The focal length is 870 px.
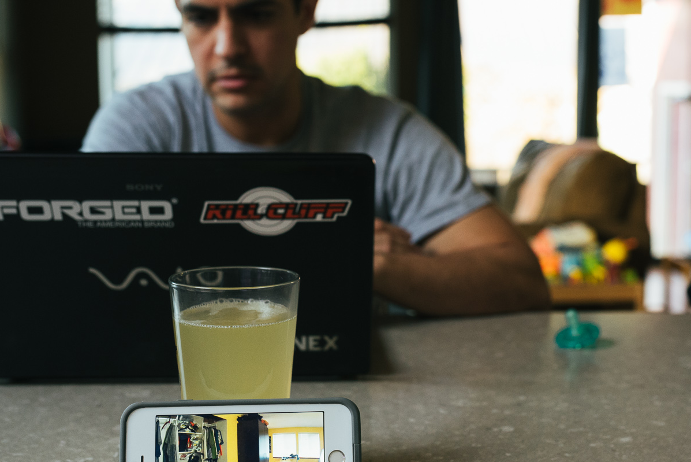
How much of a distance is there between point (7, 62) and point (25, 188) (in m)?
5.10

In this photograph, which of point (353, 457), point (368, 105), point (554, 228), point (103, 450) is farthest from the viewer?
point (554, 228)

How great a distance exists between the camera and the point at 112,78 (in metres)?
5.82

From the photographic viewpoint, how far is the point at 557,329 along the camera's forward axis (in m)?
1.01

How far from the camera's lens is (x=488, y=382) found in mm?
810

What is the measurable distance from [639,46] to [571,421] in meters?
5.65

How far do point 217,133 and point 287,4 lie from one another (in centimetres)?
25

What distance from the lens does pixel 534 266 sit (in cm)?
124

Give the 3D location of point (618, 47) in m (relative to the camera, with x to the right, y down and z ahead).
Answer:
(1.85, -1.24, 5.78)

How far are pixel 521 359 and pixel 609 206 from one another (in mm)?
2884

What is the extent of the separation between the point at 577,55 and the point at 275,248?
5208 mm

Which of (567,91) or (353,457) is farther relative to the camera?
(567,91)

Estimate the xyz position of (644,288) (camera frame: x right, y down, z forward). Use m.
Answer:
(1.10, 0.21, 3.17)

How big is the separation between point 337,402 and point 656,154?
5.89 metres

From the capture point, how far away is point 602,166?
3621 millimetres

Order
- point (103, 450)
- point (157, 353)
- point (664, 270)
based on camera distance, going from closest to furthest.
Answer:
1. point (103, 450)
2. point (157, 353)
3. point (664, 270)

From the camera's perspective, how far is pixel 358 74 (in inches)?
227

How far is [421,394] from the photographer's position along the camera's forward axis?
0.78m

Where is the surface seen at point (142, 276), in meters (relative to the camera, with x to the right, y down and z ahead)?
(-0.17, 0.04, 0.76)

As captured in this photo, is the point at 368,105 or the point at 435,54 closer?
the point at 368,105

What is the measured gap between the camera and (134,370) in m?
0.81

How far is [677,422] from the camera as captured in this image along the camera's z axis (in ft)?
2.25

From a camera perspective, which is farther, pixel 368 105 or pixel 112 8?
pixel 112 8
